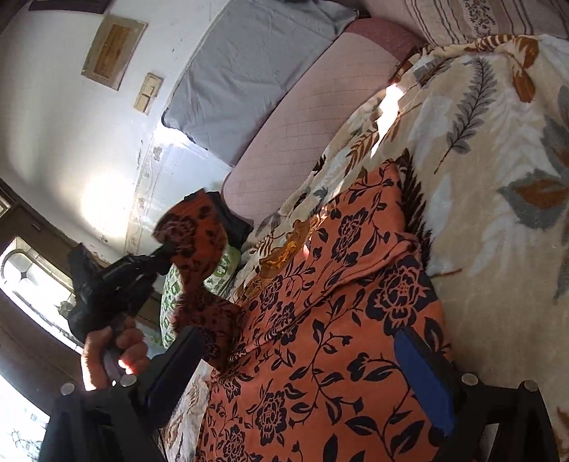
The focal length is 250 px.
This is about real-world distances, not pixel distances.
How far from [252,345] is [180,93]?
775mm

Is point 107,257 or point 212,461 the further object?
point 107,257

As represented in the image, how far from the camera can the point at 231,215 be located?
728 mm

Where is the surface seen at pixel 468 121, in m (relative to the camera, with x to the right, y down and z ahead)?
(0.208, -0.135, 0.208)

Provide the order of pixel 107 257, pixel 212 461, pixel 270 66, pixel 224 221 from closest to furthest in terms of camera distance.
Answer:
1. pixel 212 461
2. pixel 270 66
3. pixel 224 221
4. pixel 107 257

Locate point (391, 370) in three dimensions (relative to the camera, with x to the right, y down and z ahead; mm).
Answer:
(78, 101, 149)

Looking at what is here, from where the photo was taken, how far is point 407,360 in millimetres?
86

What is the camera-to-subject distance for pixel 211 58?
0.604 meters

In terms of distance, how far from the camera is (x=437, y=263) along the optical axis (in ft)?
0.572

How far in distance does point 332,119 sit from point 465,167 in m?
0.384

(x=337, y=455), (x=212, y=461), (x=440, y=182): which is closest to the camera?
(x=337, y=455)

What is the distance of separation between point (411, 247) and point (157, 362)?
20.7 cm

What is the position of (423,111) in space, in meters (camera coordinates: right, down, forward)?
(0.193, -0.176, 0.284)

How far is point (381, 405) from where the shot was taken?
136 mm

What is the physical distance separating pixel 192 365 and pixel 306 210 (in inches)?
17.49

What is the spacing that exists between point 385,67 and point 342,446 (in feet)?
2.047

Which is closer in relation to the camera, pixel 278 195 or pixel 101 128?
pixel 278 195

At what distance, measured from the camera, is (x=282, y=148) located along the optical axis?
59.9cm

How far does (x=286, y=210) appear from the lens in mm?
631

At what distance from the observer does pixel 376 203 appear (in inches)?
10.58

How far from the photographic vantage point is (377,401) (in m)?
0.140

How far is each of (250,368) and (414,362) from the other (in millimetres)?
302
